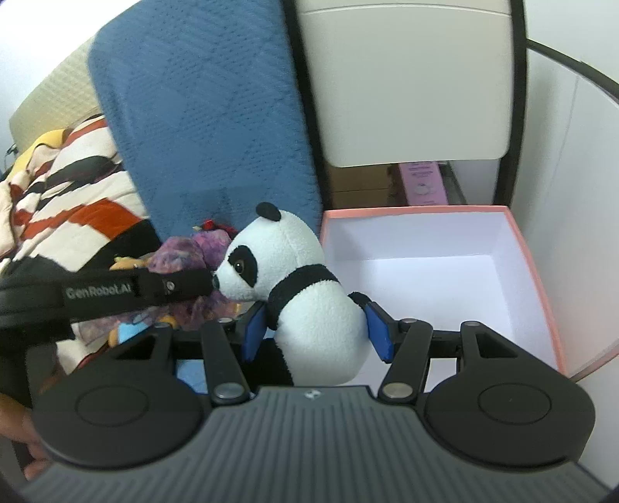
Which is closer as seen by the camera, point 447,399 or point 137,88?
point 447,399

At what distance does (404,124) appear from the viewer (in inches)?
14.48

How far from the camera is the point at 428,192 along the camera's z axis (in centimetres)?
100.5

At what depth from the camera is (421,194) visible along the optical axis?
1007 millimetres

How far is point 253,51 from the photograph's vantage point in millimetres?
291

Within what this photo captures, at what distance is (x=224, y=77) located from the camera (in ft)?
1.053

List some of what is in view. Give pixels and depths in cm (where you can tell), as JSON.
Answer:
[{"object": "pink box", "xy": [535, 280], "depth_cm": 29.0}, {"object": "scarf", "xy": [186, 255]}, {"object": "plush panda", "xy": [302, 286], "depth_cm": 12.3}, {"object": "striped blanket", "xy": [70, 186]}]

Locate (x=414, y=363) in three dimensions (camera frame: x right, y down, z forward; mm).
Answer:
(26, 32, 68)

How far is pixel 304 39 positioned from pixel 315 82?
0.204ft

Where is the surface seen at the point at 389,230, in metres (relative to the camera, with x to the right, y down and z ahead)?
(0.119, -0.017, 0.451)

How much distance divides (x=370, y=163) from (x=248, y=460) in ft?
1.364

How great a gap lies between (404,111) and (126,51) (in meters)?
0.431

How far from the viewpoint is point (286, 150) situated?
37.9 cm

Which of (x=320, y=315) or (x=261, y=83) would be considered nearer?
(x=320, y=315)

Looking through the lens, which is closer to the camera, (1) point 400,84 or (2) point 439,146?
(1) point 400,84

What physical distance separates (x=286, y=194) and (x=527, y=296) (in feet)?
1.260

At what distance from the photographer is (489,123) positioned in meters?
0.346

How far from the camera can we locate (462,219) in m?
0.414
